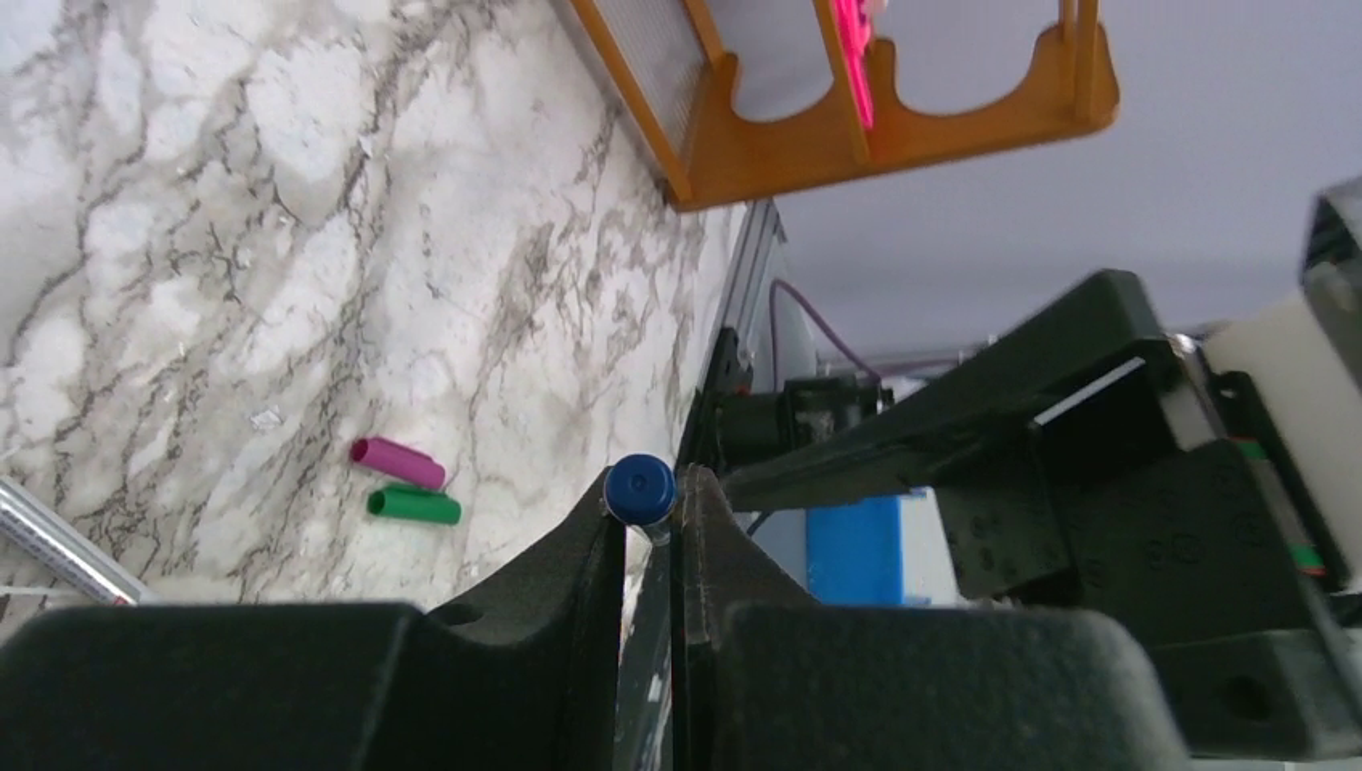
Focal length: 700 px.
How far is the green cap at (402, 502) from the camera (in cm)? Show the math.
True span: about 4.1 cm
Endpoints: (367, 498), (461, 509)
Span in the image = sqrt((461 - 367)^2 + (509 - 498)^2) = 95 px
Distance = focal length * true span / span in the image = 700 * 4.1 / 95 = 30.2 cm
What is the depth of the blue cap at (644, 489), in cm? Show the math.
True span: about 1.2 cm
Endpoints: (604, 489), (675, 489)
Span in the image = 675 - 604 = 71 px
Distance = focal length * true span / span in the image = 700 * 1.2 / 71 = 11.8 cm
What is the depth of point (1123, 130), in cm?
64.4
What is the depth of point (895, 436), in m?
0.190
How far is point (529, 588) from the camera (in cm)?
8.1
